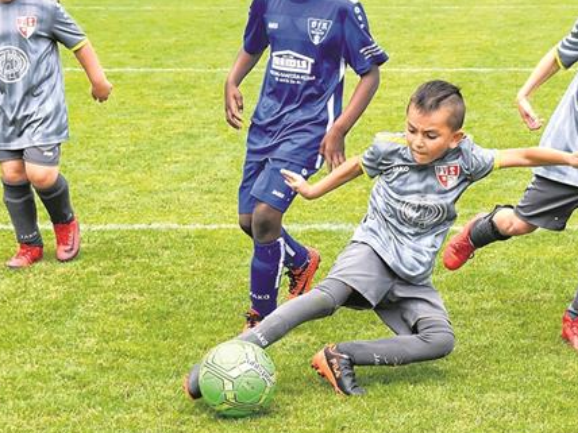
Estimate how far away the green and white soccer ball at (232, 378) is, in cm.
494.5
